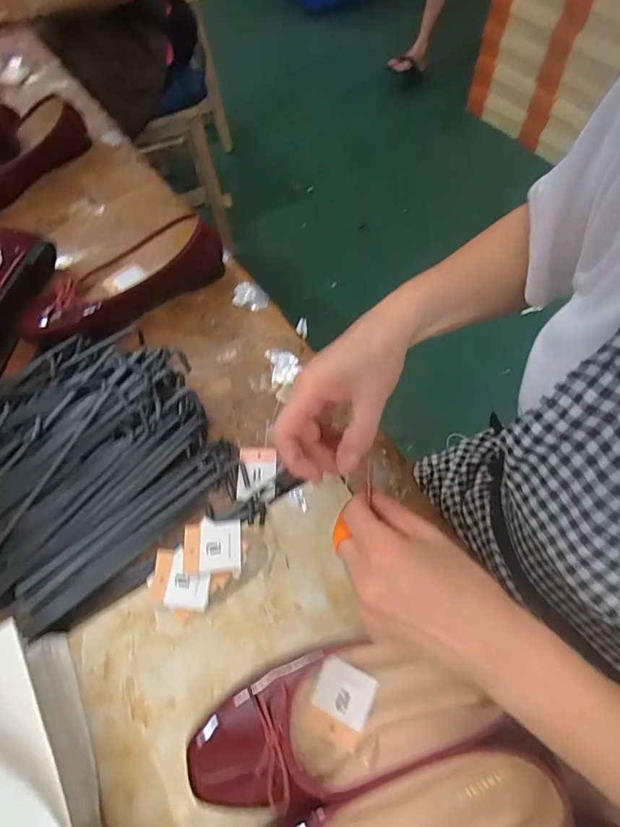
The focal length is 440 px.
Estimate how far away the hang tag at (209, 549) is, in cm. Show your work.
Endpoints: (183, 546), (242, 546)
Physical span ≈ 5.4 cm
Apparent span = 242 - 183 = 59 px
Distance from the camera = focal length * physical span / apparent span = 440 * 5.4 / 59 = 40.3 cm
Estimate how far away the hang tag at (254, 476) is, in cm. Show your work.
Endpoints: (244, 447), (244, 499)
Physical span ≈ 5.2 cm
Apparent span = 499 - 447 = 52 px
Distance from the camera = focal length * physical span / apparent span = 440 * 5.2 / 52 = 44.0 cm
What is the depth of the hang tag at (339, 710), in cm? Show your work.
Endpoints: (354, 666), (326, 739)
Physical span ≈ 6.0 cm
Apparent span = sqrt((354 - 326)^2 + (739 - 666)^2) = 78 px
Distance from the camera = focal length * physical span / apparent span = 440 * 6.0 / 78 = 33.8 cm
